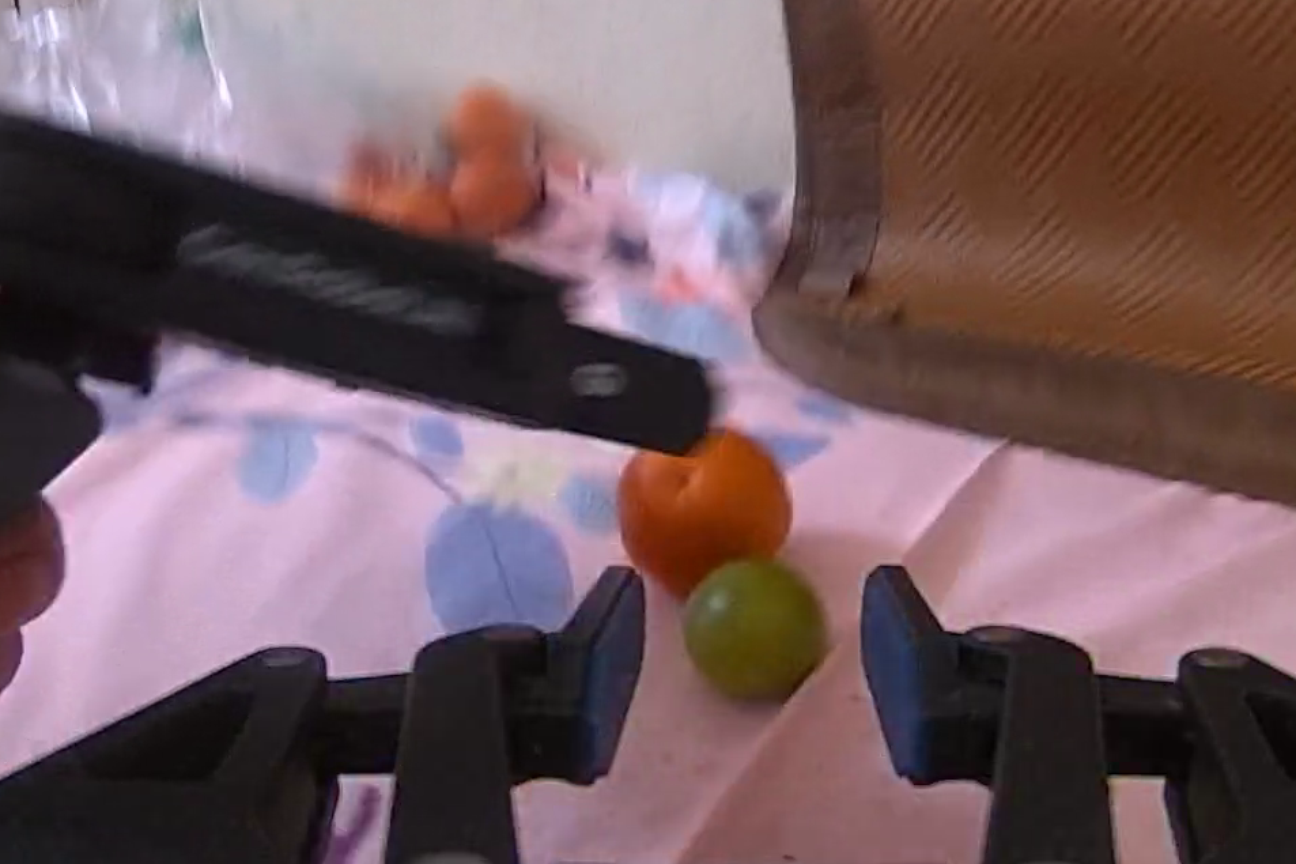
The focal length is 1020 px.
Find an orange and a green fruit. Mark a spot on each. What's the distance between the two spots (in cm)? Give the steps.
Orange: pixel (714, 506), depth ≈ 22.1 cm
Green fruit: pixel (752, 629), depth ≈ 19.6 cm
Offset across the image ≈ 2.3 cm
Depth offset = 22.1 - 19.6 = 2.5 cm
Total distance = √(offset across the image² + depth offset²) = √(2.3² + 2.5²) = 3.4 cm
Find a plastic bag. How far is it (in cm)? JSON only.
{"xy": [170, 57], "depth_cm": 44.0}
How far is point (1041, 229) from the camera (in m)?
0.354
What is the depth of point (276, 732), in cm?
7.4
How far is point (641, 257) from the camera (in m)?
0.427
